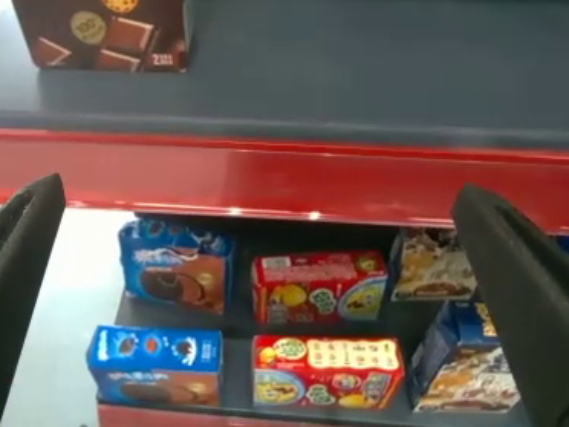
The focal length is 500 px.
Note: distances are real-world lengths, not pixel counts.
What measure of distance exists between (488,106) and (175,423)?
0.440 metres

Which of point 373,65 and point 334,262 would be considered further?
point 334,262

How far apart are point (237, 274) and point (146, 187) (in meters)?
0.378

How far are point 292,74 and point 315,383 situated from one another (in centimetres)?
34.2

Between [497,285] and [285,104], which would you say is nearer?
[497,285]

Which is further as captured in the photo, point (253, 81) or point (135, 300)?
point (135, 300)

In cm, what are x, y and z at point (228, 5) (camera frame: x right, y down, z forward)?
(-3.7, -13.5, 32.4)

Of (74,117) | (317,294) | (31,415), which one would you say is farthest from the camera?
(31,415)

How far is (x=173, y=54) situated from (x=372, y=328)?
44.5 cm

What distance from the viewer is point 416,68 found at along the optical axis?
0.945 feet

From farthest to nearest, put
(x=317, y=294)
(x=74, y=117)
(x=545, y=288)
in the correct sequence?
(x=317, y=294) > (x=74, y=117) > (x=545, y=288)

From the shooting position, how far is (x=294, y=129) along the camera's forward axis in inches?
9.78

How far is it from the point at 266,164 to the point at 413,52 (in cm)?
11.6

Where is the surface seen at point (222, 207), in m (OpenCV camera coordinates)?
(-0.033, -0.003, 0.261)

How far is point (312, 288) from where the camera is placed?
1.894ft

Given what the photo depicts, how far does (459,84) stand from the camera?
0.915 ft

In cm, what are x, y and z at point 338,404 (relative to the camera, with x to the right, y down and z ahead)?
(5.6, 20.3, 53.6)

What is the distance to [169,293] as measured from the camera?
0.604m

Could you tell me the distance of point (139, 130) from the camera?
0.808 feet

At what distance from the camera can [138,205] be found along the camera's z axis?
259 millimetres

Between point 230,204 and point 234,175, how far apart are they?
1.7 centimetres

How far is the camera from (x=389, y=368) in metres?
0.502

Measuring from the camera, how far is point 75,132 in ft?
0.796
